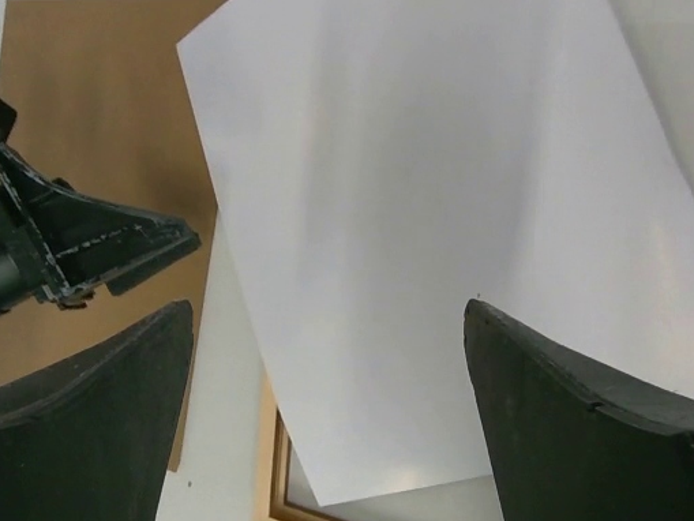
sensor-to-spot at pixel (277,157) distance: 411 mm
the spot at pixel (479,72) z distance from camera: 351 mm
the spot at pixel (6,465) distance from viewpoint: 64 mm
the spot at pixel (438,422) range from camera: 366 mm
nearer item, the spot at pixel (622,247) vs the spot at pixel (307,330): the spot at pixel (622,247)
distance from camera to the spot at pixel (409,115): 370 mm
